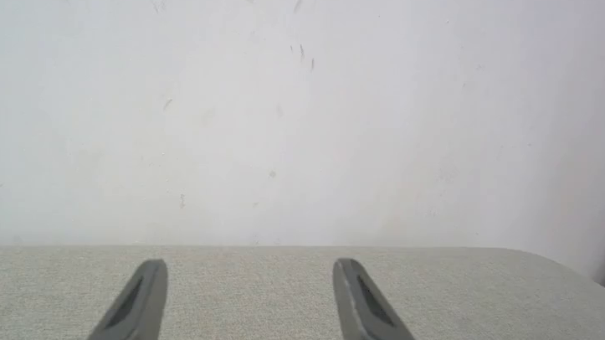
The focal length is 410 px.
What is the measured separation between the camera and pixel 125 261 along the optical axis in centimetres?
34.8

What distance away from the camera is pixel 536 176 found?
30.45 inches

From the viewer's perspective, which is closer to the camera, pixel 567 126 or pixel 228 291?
pixel 228 291

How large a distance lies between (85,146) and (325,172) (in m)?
0.322

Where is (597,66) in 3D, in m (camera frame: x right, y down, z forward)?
(0.479, -0.165, 0.731)

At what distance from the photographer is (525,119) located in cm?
71.6

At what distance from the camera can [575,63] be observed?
712mm

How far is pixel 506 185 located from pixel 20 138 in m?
0.745

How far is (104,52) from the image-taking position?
0.458 meters

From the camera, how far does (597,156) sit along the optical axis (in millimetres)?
813

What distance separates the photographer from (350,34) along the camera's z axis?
0.558 meters

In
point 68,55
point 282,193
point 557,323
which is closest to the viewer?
point 557,323

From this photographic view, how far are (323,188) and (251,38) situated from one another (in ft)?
0.753

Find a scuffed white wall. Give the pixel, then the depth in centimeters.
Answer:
(233, 88), 52.4 centimeters

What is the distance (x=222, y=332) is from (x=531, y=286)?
0.379 metres

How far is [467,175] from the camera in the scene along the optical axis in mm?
713

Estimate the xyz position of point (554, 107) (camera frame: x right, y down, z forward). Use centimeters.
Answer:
(41.3, -10.0, 73.0)

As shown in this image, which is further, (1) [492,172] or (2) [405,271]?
(1) [492,172]
